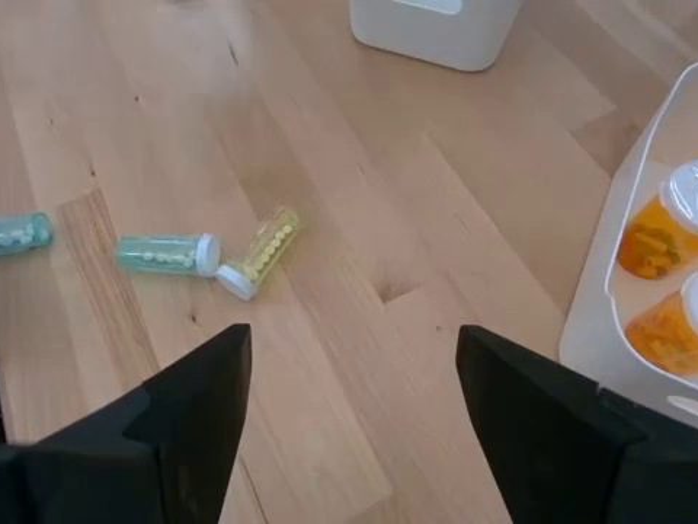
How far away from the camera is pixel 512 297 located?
0.305 meters

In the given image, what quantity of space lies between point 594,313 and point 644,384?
4.0 centimetres

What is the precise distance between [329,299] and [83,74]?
0.952 feet

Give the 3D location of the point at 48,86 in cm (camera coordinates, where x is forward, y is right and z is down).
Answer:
(37.8, -25.2, -14.7)

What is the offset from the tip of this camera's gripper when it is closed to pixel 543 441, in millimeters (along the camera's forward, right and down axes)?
(-31, 28, 10)

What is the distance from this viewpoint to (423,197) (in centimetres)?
33.6

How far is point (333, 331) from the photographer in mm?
293

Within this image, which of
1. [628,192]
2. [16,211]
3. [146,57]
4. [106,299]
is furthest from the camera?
[146,57]

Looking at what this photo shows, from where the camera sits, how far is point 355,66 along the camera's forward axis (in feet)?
1.274

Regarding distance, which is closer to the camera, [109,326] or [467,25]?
[109,326]

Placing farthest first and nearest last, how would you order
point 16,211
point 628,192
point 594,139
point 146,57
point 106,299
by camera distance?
point 146,57 > point 594,139 > point 16,211 > point 106,299 > point 628,192

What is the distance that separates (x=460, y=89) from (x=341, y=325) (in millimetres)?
215

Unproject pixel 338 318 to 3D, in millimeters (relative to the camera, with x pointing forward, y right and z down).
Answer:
(297, -7, 35)

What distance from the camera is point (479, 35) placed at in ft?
1.143

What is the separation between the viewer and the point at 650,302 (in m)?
0.300

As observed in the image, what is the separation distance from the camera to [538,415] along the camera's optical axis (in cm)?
7.9

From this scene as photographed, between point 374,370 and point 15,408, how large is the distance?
21.8cm

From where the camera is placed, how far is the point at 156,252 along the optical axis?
0.959ft

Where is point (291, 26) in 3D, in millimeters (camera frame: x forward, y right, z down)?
(408, -51, -205)

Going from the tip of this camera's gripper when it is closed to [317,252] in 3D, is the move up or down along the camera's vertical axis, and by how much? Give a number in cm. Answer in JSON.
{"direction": "up", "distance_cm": 2.5}

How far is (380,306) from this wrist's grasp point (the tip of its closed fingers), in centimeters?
19.2

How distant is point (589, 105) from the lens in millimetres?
373

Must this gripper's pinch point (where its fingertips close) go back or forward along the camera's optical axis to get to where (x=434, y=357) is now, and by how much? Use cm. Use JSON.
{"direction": "forward", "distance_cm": 17.8}

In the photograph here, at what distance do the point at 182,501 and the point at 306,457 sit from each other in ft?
0.713

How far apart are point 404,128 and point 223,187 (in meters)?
0.143

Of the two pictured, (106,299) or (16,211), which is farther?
(16,211)

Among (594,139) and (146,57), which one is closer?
(594,139)
